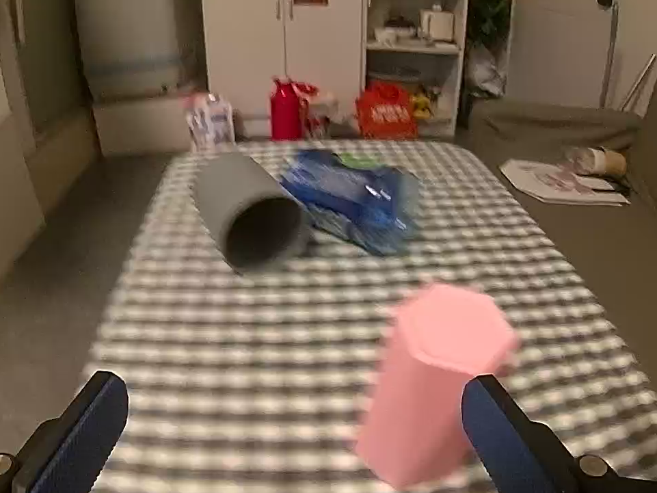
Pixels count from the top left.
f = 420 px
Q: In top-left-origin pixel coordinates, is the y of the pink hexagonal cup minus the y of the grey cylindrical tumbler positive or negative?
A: positive
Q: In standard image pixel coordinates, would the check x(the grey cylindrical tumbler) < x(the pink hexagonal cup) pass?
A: yes
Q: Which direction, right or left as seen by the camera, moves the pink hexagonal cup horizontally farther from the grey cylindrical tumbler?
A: right
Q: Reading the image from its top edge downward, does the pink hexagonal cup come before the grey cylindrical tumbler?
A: no
